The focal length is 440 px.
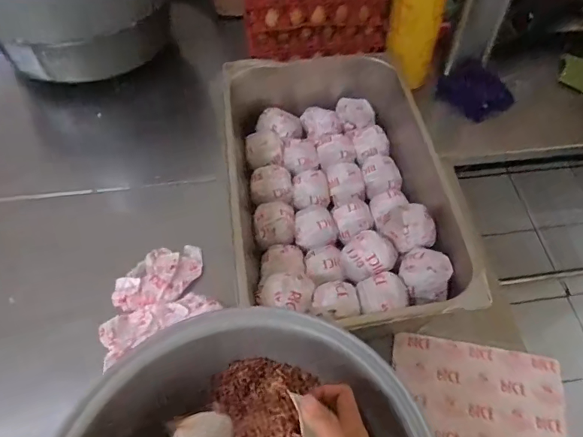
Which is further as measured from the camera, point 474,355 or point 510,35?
point 510,35

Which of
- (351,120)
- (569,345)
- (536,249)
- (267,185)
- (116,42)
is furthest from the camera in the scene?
(536,249)

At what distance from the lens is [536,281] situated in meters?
1.73

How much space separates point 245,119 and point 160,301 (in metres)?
0.36

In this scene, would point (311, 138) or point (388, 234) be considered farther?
point (311, 138)

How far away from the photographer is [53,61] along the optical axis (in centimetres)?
108.9

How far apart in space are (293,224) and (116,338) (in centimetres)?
32.1

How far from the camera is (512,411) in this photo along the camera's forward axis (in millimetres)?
595

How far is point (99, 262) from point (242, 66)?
47.7cm

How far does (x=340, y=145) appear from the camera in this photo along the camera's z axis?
32.39 inches

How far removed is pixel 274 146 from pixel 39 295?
0.48 meters

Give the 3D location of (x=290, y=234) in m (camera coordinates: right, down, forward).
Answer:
(0.001, 0.028, 0.741)

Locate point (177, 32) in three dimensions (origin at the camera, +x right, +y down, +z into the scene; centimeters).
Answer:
(-27.8, -46.2, 113.9)

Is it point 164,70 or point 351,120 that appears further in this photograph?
point 164,70

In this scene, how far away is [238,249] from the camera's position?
60.9 cm

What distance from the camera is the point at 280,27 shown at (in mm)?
901

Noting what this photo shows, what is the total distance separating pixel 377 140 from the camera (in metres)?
0.84

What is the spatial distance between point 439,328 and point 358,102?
44.3cm

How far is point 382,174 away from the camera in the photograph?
79.0cm

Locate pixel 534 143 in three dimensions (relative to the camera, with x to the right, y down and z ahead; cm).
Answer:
(67.8, -21.0, 118.3)

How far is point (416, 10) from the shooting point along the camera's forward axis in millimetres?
875

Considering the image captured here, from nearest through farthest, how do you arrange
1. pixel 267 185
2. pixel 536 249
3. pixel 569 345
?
pixel 267 185
pixel 569 345
pixel 536 249

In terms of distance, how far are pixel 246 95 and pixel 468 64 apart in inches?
20.25
